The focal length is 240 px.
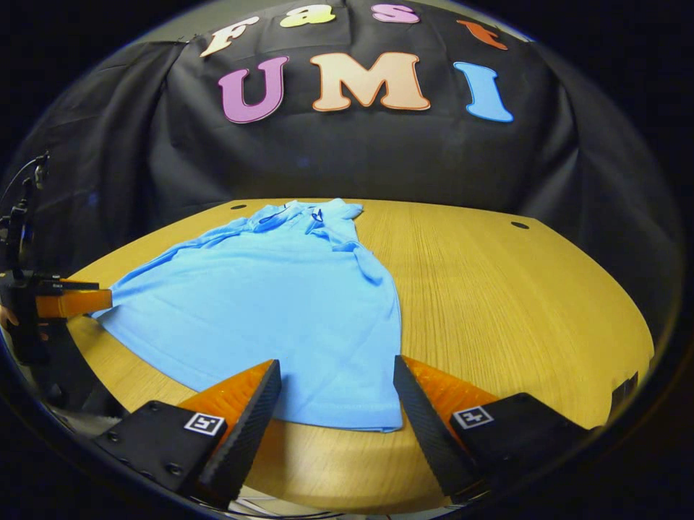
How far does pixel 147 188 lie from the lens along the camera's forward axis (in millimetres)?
659

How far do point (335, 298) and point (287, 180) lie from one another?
624mm

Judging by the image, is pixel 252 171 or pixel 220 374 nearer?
pixel 220 374

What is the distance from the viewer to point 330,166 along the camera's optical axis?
678 millimetres

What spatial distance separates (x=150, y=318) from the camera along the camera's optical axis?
185 millimetres

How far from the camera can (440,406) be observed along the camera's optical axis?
0.260 ft

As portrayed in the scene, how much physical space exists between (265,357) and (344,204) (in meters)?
0.483

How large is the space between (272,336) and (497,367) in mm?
196

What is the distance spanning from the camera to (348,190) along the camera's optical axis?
0.711 m

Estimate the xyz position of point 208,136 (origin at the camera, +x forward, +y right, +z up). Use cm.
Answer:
(62.9, -50.5, 53.2)

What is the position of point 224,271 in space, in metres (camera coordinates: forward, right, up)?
(0.288, -0.169, -0.017)

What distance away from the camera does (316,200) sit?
70.7 cm

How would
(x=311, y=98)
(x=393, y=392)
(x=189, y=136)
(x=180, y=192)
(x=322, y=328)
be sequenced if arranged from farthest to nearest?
(x=180, y=192) → (x=189, y=136) → (x=311, y=98) → (x=322, y=328) → (x=393, y=392)

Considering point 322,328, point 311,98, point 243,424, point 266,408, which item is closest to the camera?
point 243,424

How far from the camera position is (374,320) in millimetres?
206

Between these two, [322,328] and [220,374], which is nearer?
[220,374]

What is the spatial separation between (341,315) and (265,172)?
2.269ft

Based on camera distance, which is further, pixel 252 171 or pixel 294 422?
pixel 252 171

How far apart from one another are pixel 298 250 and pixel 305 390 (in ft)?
0.798

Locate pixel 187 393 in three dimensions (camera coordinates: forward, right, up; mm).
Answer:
(116, -121, -116)

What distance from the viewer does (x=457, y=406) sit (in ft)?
0.248

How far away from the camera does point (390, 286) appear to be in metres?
0.246
